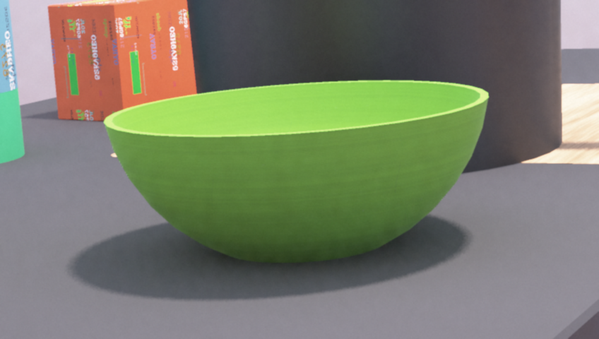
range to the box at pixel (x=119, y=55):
96.8cm
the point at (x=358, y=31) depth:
68.4cm
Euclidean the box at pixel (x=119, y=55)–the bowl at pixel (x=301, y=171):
48.9cm
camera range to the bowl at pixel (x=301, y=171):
50.0cm
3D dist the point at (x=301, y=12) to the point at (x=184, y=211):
18.8cm
